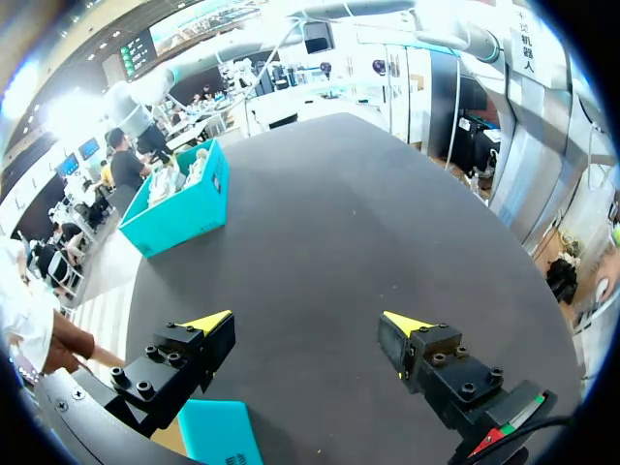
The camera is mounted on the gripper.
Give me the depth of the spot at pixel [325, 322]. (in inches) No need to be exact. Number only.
12

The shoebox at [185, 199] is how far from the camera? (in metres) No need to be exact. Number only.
0.41

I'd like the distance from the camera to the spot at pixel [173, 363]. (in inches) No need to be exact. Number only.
2

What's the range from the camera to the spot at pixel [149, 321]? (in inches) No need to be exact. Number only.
13

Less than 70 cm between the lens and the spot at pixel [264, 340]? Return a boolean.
true

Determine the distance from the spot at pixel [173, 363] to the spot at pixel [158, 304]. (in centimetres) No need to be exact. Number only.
45

